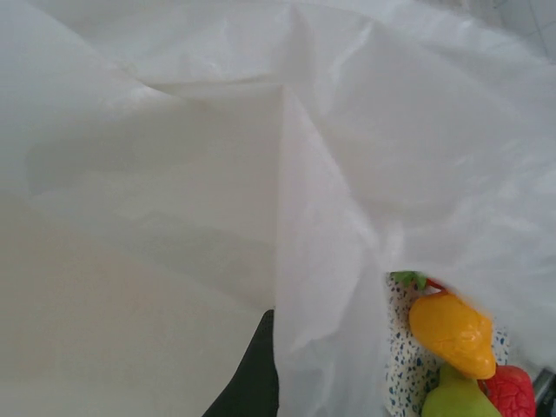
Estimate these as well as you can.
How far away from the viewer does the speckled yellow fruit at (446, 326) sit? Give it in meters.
That's 0.281 meters.
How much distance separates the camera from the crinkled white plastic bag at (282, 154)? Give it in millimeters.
It's roughly 273 millimeters from the lens.
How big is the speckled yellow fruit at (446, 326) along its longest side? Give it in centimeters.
Looks like 8.2 centimeters.
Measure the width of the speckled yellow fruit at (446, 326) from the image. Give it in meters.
Close to 0.050 meters.
